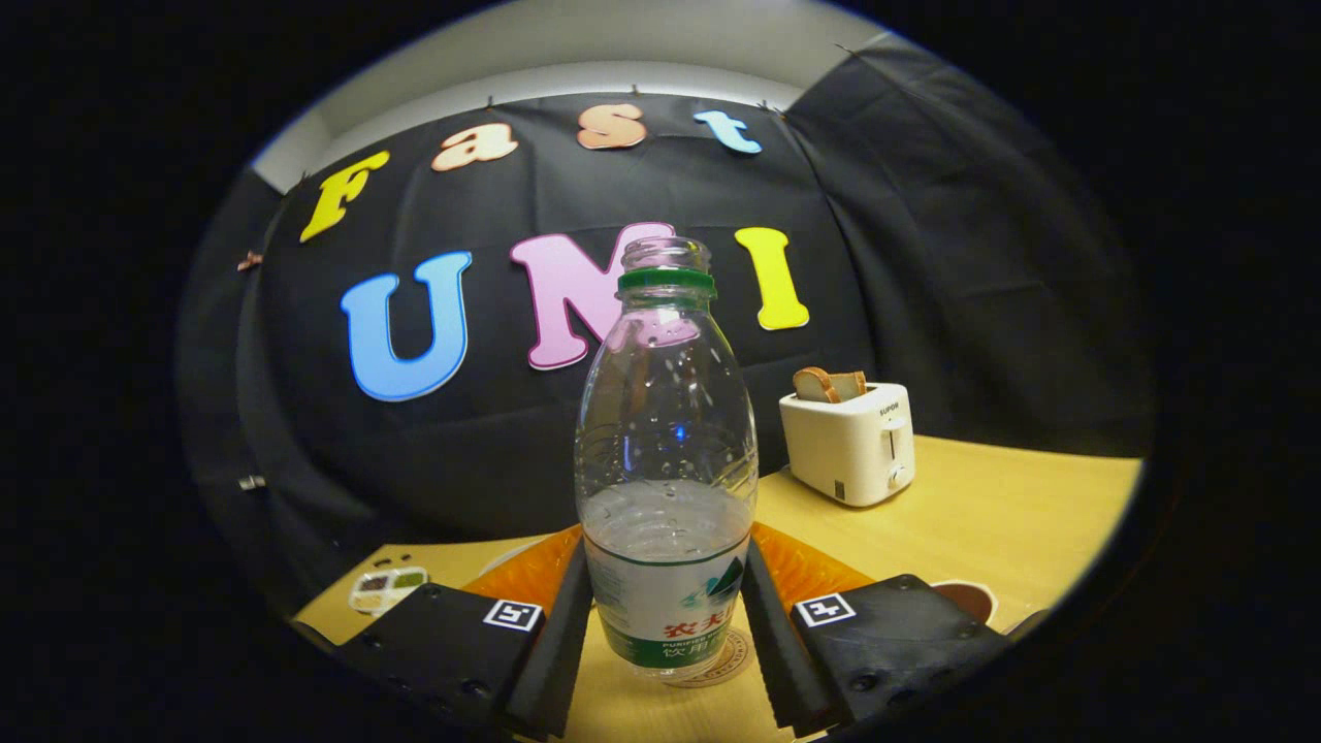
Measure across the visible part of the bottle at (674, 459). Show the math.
Physical span ≈ 5.8 cm
Edge pixels: (576, 459), (758, 459)
Span in pixels = 758 - 576 = 182 px
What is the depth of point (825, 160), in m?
0.798
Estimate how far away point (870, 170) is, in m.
0.674
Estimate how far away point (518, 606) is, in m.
0.066
